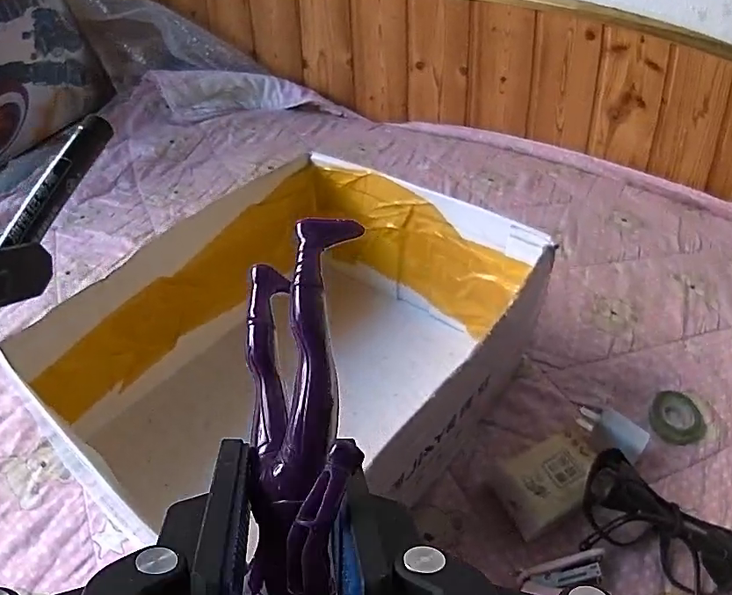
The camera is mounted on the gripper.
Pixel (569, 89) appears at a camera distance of 66.9 cm.
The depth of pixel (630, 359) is 44.2 cm.
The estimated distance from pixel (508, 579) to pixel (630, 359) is 23.7 cm.
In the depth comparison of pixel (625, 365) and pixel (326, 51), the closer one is pixel (625, 365).
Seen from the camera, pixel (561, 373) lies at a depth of 43.0 cm.
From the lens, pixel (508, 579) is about 29.8 cm away.
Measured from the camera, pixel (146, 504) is 32.9 cm away.
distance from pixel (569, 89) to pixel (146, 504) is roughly 69.6 cm
